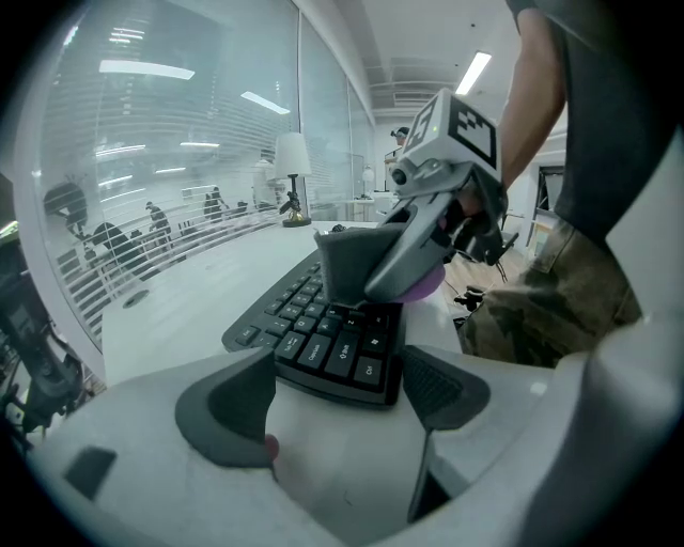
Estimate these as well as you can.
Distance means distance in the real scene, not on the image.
Pixel [343, 224] lies at a distance from pixel [361, 375] of about 59.5cm.
When pixel [253, 142] and pixel [329, 277] are compared by distance to the camera, the closer is pixel [329, 277].
The camera is separated from pixel [192, 279] by 26.0cm.
Looking at pixel [361, 375] and pixel [350, 322], the camera sits closer to pixel [361, 375].
Relative to the camera, pixel [360, 368] sits at a depth of 9.6cm.
In camera coordinates, pixel [343, 224] has a depth of 63.0cm.
The direct distance between pixel [350, 322] and pixel [192, 279] works out to 33.5cm.
